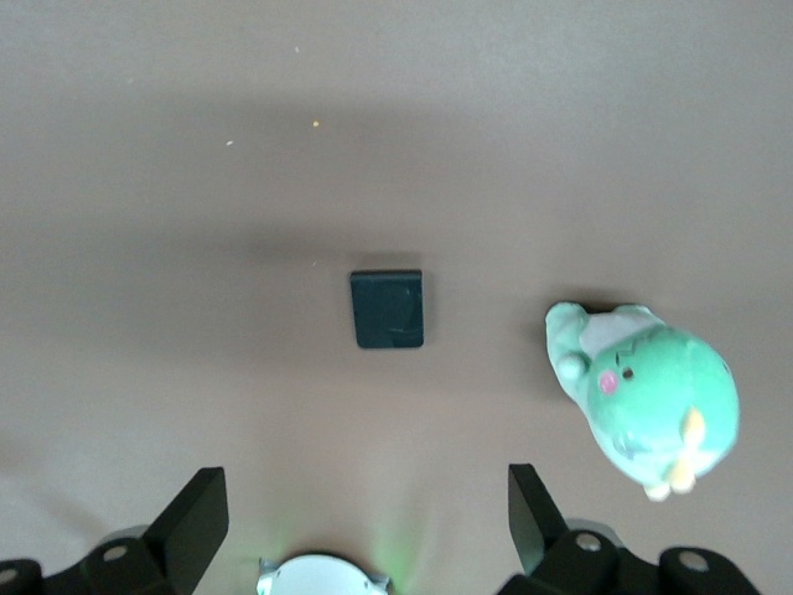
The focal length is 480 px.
What's the approach distance from the fingertips to the plush toy seen at column 649, row 409? [centimetres]

16.1 cm

Before grasping the plush toy seen at column 649, row 409, should you move the gripper right? Yes or no?

yes

